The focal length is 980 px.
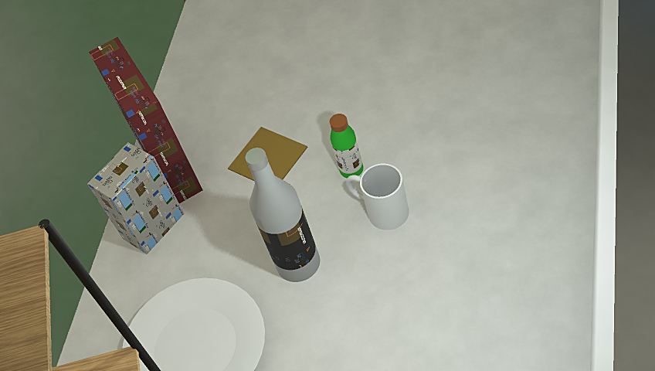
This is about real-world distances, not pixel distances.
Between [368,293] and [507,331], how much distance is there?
23.4 cm

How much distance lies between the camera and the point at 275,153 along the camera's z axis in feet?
5.922

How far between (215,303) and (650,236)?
3.728ft

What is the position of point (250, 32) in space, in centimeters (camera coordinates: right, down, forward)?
(-15.7, -31.4, 200.8)

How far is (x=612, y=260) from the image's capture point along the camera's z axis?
3.976 ft

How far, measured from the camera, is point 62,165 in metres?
2.741

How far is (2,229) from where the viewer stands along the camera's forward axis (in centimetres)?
264.5

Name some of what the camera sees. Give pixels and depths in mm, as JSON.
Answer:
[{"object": "box", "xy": [137, 197], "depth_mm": 1641}, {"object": "bottle", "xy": [345, 147], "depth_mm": 1672}, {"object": "mug", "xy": [381, 185], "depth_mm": 1677}, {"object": "tile", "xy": [275, 150], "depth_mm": 1809}]

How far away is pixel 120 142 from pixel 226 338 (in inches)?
50.41

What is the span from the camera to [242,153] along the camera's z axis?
1819 mm

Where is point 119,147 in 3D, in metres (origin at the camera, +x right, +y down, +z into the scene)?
(-0.581, -0.107, 2.740)

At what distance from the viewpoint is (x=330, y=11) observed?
2.001m

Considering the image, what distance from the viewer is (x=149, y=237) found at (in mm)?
1714

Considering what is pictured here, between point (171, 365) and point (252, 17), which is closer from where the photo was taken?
point (171, 365)

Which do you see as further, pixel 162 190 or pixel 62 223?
pixel 62 223

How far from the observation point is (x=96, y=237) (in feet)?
8.433

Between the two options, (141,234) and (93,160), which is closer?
(141,234)

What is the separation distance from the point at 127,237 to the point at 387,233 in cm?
45.7
